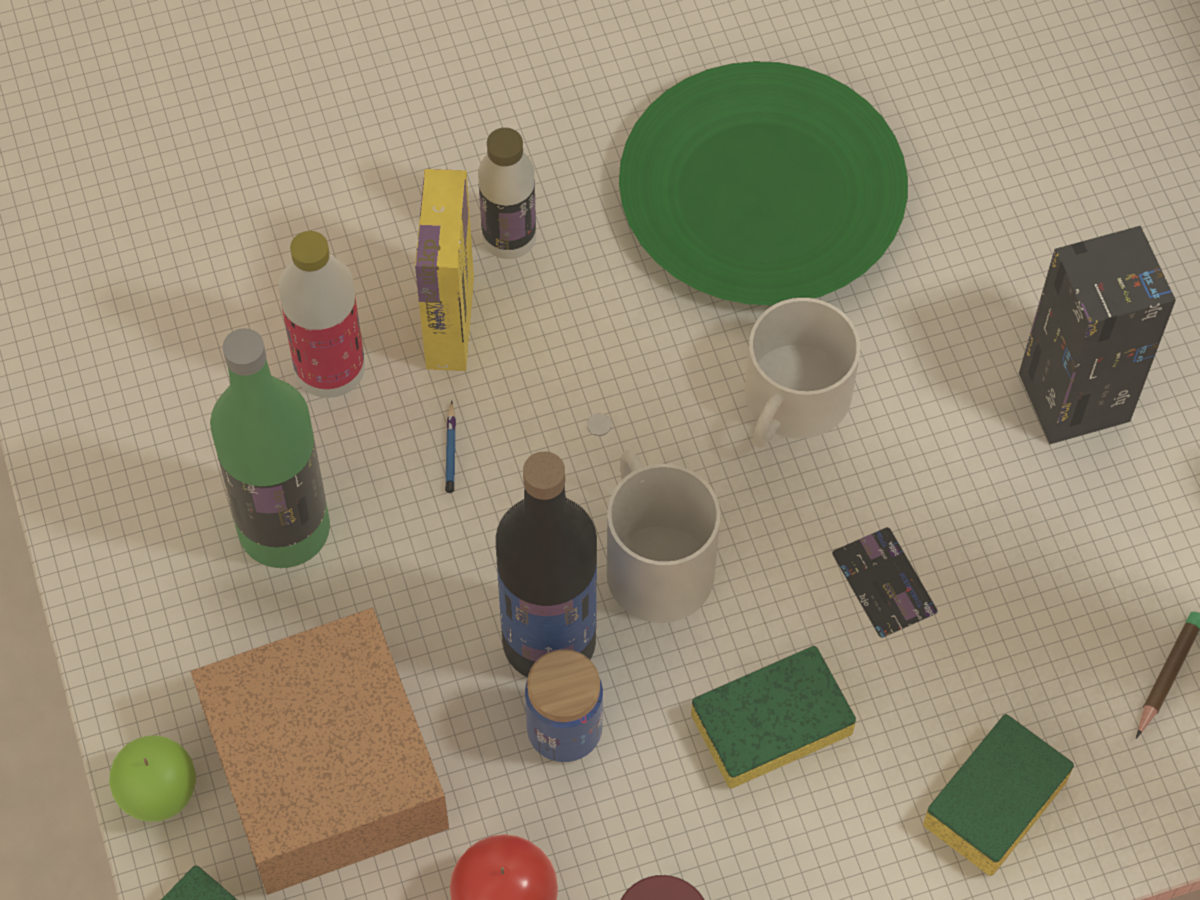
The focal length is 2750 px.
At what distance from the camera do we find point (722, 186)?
2.412 metres

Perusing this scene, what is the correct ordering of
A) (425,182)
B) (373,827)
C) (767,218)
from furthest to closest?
(767,218), (425,182), (373,827)

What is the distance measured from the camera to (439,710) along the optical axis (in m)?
2.189

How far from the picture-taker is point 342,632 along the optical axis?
2.136 metres

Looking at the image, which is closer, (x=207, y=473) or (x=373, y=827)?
(x=373, y=827)

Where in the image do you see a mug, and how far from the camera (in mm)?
[800, 369], 2328 mm

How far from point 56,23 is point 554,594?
31.80 inches

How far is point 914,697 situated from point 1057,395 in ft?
0.903

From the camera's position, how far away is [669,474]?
85.67 inches

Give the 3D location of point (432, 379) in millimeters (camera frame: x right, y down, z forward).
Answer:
(-142, -60, 2327)

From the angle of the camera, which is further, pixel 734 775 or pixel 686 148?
pixel 686 148

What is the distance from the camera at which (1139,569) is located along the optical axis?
2.248 m

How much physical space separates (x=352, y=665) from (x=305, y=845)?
5.84 inches

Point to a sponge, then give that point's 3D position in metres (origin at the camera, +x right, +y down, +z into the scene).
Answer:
[998,794], at (0.307, 0.265, 2.118)

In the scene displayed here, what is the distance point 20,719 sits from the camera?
9.778ft

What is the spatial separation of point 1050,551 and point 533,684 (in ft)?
1.510

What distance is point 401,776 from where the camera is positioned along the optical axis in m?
2.082

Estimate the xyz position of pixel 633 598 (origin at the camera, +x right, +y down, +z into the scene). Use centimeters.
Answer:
(2.7, 11.9, 219.7)

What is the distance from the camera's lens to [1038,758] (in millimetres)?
2131
